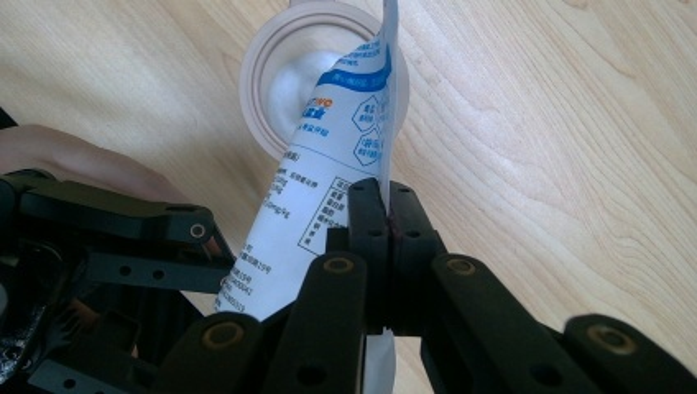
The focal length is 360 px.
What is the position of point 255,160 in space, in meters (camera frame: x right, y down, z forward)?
(-0.066, -0.026, 0.256)

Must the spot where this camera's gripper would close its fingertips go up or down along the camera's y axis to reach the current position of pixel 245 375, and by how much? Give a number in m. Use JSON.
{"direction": "down", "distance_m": 0.018}

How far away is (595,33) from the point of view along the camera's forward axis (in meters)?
0.26

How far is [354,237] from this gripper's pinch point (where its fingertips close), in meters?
0.03

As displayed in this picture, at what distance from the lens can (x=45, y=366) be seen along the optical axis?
115 mm

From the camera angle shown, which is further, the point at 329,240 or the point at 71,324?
the point at 71,324

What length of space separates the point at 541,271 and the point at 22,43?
40.7 cm

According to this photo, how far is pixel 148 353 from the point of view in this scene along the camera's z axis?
304mm

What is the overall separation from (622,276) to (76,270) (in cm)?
35.5

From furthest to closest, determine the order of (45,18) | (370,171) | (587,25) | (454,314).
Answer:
(587,25), (45,18), (370,171), (454,314)

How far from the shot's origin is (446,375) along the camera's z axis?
0.07m

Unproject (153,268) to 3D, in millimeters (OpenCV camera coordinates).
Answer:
(-66, 24, 121)

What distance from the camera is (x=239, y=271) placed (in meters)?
0.14

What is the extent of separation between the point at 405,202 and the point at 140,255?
0.295ft

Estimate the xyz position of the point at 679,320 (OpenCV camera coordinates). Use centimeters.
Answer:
(27.4, 10.3, 29.4)

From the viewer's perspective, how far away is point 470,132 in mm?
263

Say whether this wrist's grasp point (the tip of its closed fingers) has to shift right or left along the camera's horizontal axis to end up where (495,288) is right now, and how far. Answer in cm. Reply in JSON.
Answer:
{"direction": "right", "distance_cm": 1.9}

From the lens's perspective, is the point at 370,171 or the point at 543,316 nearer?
the point at 370,171

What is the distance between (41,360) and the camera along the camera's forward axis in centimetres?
11.5

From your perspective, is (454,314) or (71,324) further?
(71,324)

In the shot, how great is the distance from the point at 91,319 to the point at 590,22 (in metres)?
0.35

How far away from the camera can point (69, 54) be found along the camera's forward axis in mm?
240

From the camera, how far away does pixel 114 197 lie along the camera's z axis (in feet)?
0.40

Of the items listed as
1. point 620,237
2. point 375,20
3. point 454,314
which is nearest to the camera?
point 454,314

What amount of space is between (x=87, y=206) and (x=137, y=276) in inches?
1.09

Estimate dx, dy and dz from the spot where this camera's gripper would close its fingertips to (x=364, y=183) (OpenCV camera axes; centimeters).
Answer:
(-0.3, -1.1, 1.1)

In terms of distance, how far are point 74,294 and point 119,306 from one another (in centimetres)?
19.8
